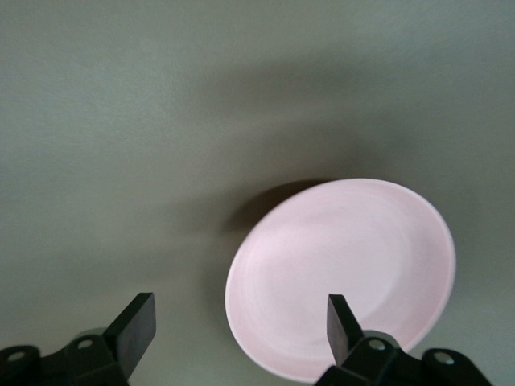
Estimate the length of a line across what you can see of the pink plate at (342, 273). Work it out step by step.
Physical size ≈ 19.7 cm
Edge pixels: (226, 312), (452, 239)
Size in the image = √((452 − 226)² + (312 − 239)²) = 237 px
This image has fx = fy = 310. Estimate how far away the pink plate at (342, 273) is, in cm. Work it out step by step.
Depth = focal length × physical size / size in the image = 310 × 19.7 / 237 = 25.8 cm
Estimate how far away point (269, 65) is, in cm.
22.6
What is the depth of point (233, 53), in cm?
22.1
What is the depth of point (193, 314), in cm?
28.4
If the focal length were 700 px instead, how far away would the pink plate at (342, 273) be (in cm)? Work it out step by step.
Depth = focal length × physical size / size in the image = 700 × 19.7 / 237 = 58.2 cm
